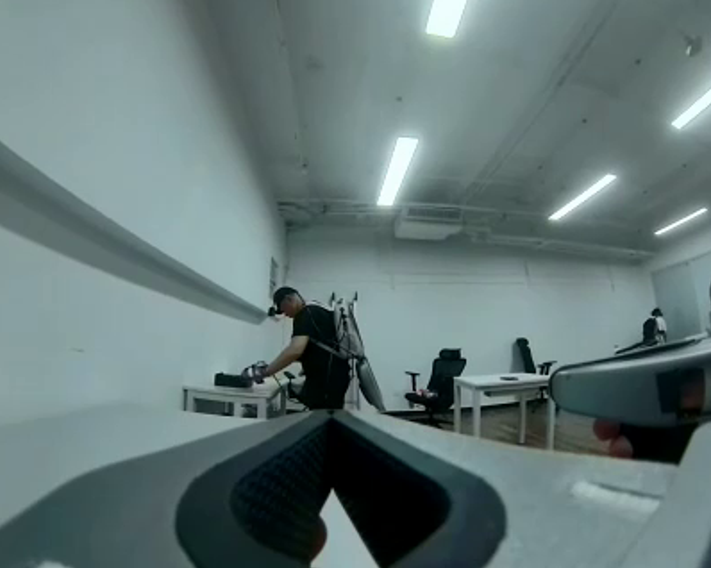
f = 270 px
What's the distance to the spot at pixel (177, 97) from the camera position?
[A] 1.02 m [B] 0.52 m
[A] 1.02 m

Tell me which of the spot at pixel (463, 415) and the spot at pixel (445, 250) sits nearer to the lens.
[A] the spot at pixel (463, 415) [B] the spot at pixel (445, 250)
[A] the spot at pixel (463, 415)

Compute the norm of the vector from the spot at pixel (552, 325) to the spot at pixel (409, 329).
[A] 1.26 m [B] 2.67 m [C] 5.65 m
[B] 2.67 m

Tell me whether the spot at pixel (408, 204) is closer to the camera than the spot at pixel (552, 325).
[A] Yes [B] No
[A] Yes

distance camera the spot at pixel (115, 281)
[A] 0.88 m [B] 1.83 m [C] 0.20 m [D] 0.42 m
[A] 0.88 m

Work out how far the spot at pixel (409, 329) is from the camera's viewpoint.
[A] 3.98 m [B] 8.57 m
[A] 3.98 m

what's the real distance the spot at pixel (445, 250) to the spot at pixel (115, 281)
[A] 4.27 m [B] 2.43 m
[A] 4.27 m

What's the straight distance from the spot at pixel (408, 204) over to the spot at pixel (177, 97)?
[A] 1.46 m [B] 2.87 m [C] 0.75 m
[B] 2.87 m

